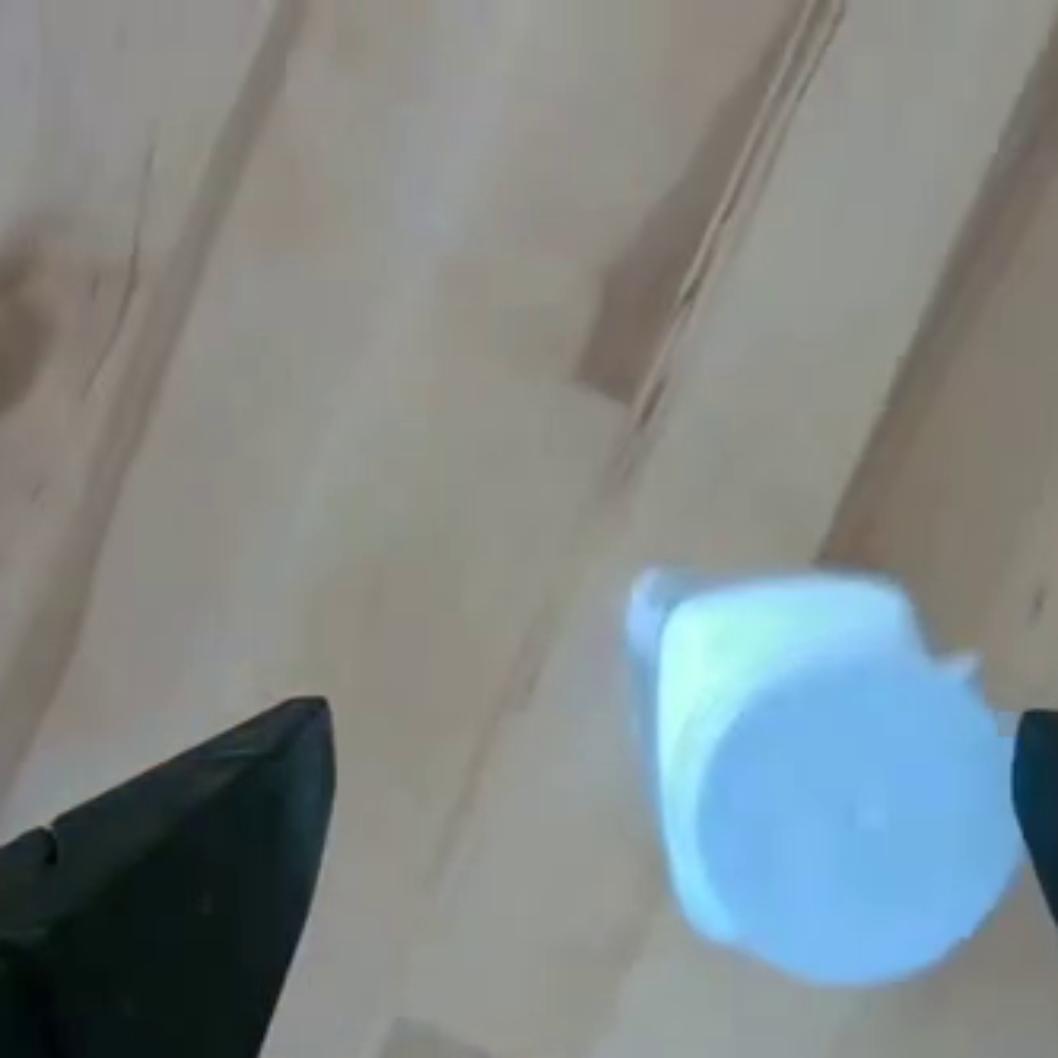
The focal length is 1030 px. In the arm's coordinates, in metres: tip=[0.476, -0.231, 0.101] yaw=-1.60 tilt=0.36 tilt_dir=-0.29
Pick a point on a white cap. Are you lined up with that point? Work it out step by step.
White cap: at (849, 808)
Going straight down, the gripper lands at: (674, 743)
Offset right in the picture ≈ 0.020 m
Offset up in the picture ≈ -0.007 m
Picture right, in the arm's axes = (cos(yaw), sin(yaw)) = (cos(-1.60), sin(-1.60)) = (-0.029, -1.000)
Picture up, in the arm's axes = (-sin(yaw), cos(yaw)) = (1.000, -0.029)
Move = offset right × picture right + offset up × picture up = 0.020 × (-0.029, -1.000) + (-0.007) × (1.000, -0.029) = (-0.008, -0.020) m
Goal = tip + move = (0.476, -0.231) + (-0.008, -0.020) = (0.468, -0.251) m
Length of the move = √((-0.008)² + (-0.020)²) = 0.022 m
Lined up (within 0.02 m)? 0.022 ≥ 0.02, so no
